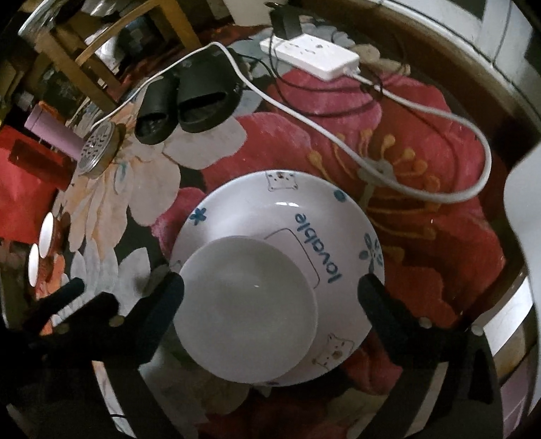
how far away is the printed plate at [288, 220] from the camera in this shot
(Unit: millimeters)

205 millimeters, roughly.

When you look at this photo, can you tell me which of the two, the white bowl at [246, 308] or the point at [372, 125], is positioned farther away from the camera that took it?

The point at [372, 125], by depth.

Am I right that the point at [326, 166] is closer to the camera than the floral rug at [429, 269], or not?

No

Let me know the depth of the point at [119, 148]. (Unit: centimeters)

It's 35.7 centimeters away.

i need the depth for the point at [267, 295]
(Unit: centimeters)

The point at [267, 295] sits about 15.8 centimeters away.

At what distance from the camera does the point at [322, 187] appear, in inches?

It's about 7.2 inches away.

